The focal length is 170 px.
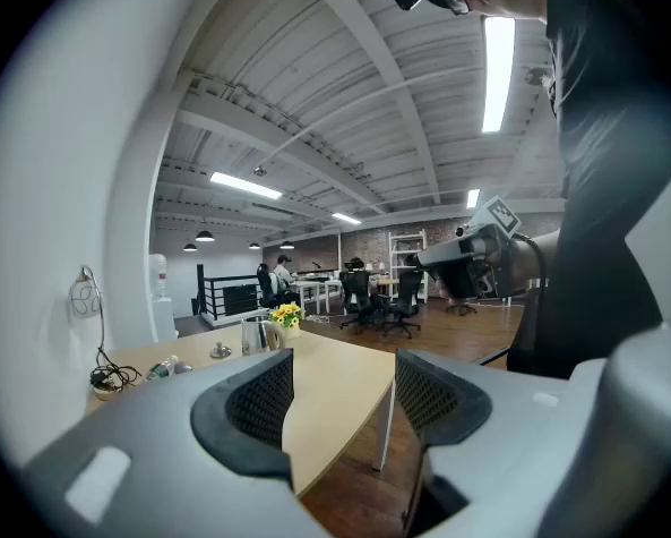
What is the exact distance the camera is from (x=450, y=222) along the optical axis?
4069 millimetres

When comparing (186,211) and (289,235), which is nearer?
(186,211)

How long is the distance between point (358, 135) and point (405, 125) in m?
0.683

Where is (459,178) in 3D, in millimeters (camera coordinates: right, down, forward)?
(2581, -1910, 2842)

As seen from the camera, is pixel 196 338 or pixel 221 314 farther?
pixel 221 314

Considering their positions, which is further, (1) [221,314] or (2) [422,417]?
(1) [221,314]

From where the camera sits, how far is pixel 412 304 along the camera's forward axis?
2329mm

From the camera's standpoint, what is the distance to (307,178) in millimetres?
3306

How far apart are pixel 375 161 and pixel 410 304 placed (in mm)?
2515

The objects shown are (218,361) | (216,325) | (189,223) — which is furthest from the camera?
(189,223)

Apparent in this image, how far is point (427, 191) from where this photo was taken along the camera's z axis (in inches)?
145.98

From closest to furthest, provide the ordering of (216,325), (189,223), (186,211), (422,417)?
(422,417) < (216,325) < (186,211) < (189,223)

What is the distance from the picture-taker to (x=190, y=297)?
4446 millimetres

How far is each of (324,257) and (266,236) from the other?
2.169m

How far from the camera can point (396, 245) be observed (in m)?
4.909

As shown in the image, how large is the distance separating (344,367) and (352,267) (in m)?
2.301

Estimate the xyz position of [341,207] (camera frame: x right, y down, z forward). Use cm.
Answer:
(16.4, -184.0, 496.7)

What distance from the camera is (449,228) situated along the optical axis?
4087 millimetres

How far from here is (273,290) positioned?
300.4 cm

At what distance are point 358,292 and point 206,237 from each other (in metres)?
4.112

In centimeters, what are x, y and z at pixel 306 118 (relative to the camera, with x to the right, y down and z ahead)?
(-38.5, -190.9, 174.9)

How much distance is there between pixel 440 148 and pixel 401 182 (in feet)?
4.400

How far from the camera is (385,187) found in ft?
12.217
